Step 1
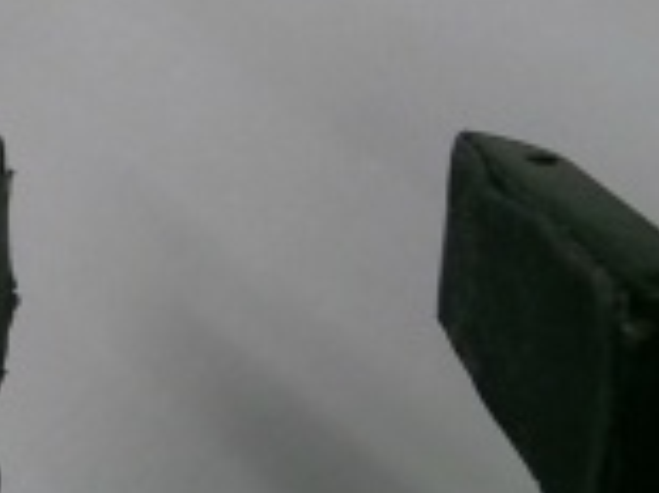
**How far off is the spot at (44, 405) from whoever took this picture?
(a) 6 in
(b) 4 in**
a

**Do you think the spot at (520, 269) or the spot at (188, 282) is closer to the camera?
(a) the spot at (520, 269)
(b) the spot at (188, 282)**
a

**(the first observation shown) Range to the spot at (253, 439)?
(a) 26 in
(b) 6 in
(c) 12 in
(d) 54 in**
b

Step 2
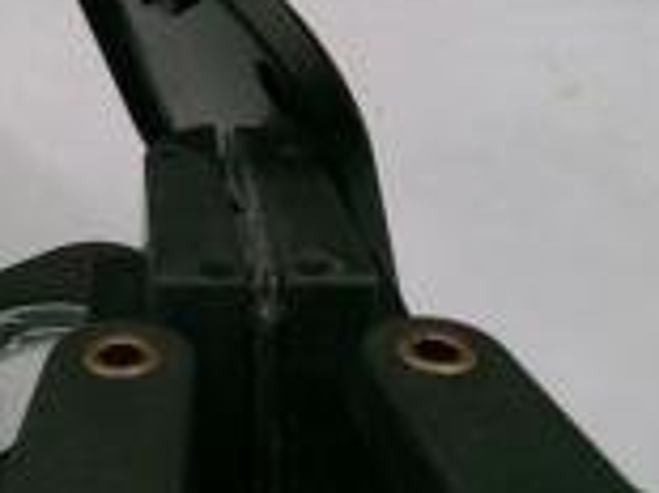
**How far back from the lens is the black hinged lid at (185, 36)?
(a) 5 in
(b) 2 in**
a

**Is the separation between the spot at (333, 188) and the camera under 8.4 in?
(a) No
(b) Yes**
b

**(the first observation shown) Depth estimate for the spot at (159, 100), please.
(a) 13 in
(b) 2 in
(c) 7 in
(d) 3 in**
c

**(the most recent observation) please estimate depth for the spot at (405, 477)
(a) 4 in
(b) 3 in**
b

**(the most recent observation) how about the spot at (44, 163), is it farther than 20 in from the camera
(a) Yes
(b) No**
b

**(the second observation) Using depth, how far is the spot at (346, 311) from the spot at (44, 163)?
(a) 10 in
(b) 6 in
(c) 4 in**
a

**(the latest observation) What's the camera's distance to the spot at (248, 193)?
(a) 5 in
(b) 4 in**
b

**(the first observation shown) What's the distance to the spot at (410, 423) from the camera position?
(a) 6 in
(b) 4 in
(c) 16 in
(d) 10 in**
a

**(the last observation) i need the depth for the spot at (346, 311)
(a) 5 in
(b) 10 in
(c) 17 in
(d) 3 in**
d

